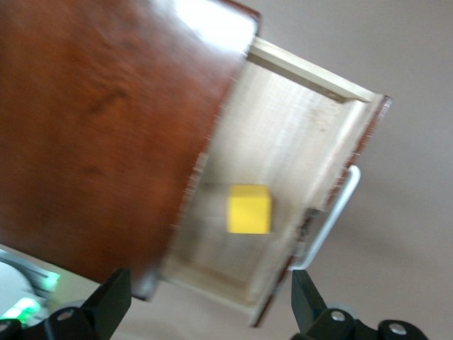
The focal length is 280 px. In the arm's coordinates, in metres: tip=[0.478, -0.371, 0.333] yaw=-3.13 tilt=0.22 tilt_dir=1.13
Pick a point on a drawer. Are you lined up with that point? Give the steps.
Drawer: at (296, 123)
Spot straight below the gripper: (236, 172)
Offset right in the image ≈ 0.078 m
Offset up in the image ≈ 0.065 m
Image right, in the arm's axes = (cos(yaw), sin(yaw)) = (cos(-3.13), sin(-3.13)) = (-1.000, -0.012)
Image up, in the arm's axes = (-sin(yaw), cos(yaw)) = (0.012, -1.000)
Move = offset right × image right + offset up × image up = 0.078 × (-1.000, -0.012) + 0.065 × (0.012, -1.000) = (-0.077, -0.066) m
Target = tip + move = (0.478, -0.371) + (-0.077, -0.066) = (0.401, -0.437) m
Distance to move = √((-0.077)² + (-0.066)²) = 0.101 m
Lined up (within 0.02 m)? 0.101 ≥ 0.02, so no
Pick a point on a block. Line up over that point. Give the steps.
Block: at (249, 201)
Spot straight below the gripper: (236, 172)
Offset right in the image ≈ 0.019 m
Offset up in the image ≈ -0.021 m
Image right, in the arm's axes = (cos(yaw), sin(yaw)) = (cos(-3.13), sin(-3.13)) = (-1.000, -0.012)
Image up, in the arm's axes = (-sin(yaw), cos(yaw)) = (0.012, -1.000)
Move = offset right × image right + offset up × image up = 0.019 × (-1.000, -0.012) + (-0.021) × (0.012, -1.000) = (-0.019, 0.021) m
Target = tip + move = (0.478, -0.371) + (-0.019, 0.021) = (0.459, -0.350) m
Distance to move = √((-0.019)² + 0.021²) = 0.028 m
Lined up to begin with (within 0.02 m)? 0.028 ≥ 0.02, so no
